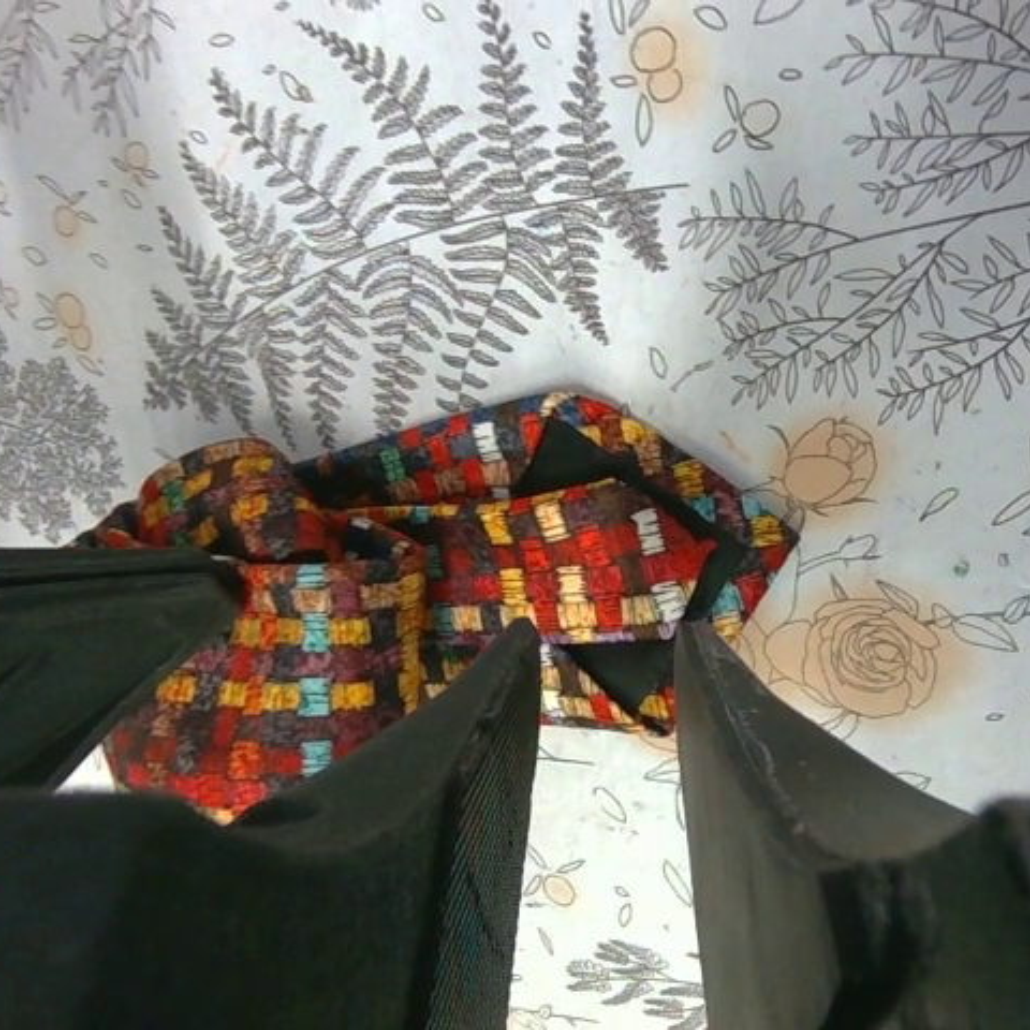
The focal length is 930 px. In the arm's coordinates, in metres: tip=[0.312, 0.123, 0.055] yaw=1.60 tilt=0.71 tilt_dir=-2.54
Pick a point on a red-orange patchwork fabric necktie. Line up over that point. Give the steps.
Red-orange patchwork fabric necktie: pixel (526, 509)
Where the gripper would land: (695, 566)
Offset right in the picture ≈ -0.036 m
Offset up in the picture ≈ 0.009 m
Picture right, in the arm's axes = (cos(yaw), sin(yaw)) = (cos(1.60), sin(1.60)) = (-0.029, 1.000)
Picture up, in the arm's axes = (-sin(yaw), cos(yaw)) = (-1.000, -0.029)
Move = offset right · picture right + offset up · picture up = -0.036 · (-0.029, 1.000) + 0.009 · (-1.000, -0.029) = (-0.008, -0.036) m
Target = tip + move = (0.312, 0.123) + (-0.008, -0.036) = (0.304, 0.087) m
Length of the move = √((-0.008)² + (-0.036)²) = 0.037 m
Lined up before the move (within 0.02 m)? 0.037 ≥ 0.02, so no
